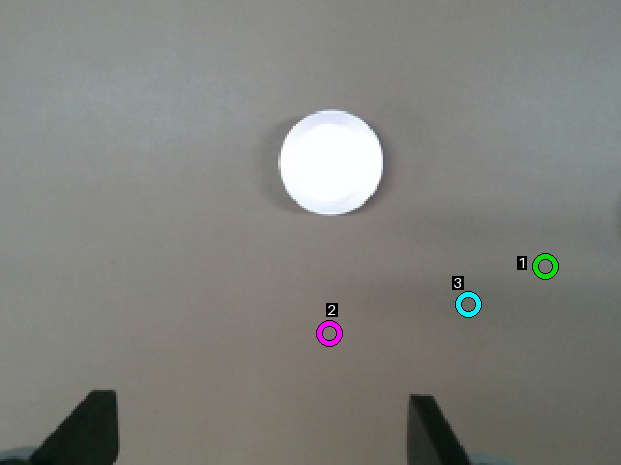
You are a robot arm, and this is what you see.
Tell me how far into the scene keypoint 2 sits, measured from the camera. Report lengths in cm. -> Around 64.3 cm.
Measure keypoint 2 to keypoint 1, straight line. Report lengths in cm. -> Best guess: 28.6 cm.
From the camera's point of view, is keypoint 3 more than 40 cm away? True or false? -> true
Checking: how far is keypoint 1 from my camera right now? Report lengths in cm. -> It's 62.7 cm away.
